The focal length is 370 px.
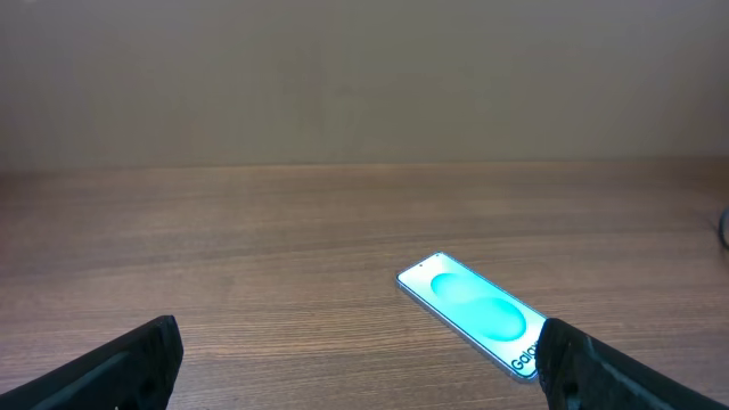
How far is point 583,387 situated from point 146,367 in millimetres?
94

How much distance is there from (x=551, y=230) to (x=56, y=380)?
1.618 ft

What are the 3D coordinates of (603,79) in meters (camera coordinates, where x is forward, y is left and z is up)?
(0.602, -0.392, 0.209)

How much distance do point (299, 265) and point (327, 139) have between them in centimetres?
27.5

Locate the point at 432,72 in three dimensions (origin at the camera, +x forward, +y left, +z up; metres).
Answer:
(0.569, -0.104, 0.206)

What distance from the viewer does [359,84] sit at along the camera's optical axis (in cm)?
56.9

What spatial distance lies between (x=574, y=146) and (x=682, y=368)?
457 mm

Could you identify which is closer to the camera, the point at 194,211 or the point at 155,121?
the point at 194,211

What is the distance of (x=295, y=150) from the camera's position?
24.09 inches

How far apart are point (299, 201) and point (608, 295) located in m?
0.379

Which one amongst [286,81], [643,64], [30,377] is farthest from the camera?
[643,64]

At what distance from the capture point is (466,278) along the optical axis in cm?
36.9

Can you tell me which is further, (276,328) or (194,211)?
(194,211)

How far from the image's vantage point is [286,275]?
1.246ft

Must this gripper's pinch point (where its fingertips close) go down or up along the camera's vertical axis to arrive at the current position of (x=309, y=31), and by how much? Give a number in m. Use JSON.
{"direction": "up", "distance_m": 0.282}

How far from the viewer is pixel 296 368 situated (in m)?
0.285

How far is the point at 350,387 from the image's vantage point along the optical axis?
0.271 metres

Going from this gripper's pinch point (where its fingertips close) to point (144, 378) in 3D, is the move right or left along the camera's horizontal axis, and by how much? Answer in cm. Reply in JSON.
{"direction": "left", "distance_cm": 4.7}

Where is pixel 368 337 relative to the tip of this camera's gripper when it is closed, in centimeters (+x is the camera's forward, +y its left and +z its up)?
(21.7, -0.4, -7.8)

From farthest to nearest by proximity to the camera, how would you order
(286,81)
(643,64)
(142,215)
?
(643,64) → (286,81) → (142,215)

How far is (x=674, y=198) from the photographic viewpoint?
54.3 cm

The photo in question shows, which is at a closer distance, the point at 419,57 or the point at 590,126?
the point at 419,57

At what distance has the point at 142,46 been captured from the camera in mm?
515

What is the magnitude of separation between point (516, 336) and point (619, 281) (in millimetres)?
157

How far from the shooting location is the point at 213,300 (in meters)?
0.347

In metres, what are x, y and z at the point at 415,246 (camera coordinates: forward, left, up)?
(0.428, -0.058, -0.047)

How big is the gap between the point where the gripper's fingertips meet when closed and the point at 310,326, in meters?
0.242
